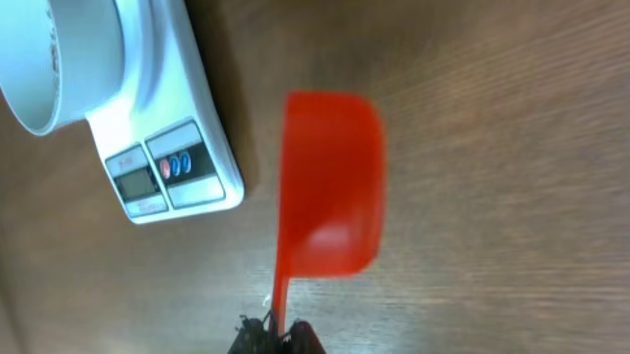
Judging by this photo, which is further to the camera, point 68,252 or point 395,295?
point 68,252

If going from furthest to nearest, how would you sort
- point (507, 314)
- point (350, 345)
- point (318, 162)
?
point (350, 345) > point (507, 314) > point (318, 162)

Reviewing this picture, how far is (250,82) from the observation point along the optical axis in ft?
0.84

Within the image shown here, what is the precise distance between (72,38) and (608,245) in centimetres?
27.2

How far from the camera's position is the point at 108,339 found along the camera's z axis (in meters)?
0.51

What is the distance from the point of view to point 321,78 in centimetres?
22.5

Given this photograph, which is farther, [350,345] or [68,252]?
[68,252]

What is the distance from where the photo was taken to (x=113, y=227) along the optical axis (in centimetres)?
42.2

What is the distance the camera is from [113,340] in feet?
1.64

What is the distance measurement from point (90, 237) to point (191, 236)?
0.684 ft

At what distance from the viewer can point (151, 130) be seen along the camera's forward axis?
0.969 ft

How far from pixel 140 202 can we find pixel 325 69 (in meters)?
0.21

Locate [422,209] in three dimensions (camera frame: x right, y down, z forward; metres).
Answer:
(0.052, 0.016, 0.207)

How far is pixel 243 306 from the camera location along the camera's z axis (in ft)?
1.03

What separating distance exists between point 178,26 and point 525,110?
0.20 metres

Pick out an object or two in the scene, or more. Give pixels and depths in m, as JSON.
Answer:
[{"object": "red scoop", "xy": [330, 188], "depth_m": 0.098}]

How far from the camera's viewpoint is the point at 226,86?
0.27 m

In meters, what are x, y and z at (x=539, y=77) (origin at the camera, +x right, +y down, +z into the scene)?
(0.084, -0.038, 0.165)
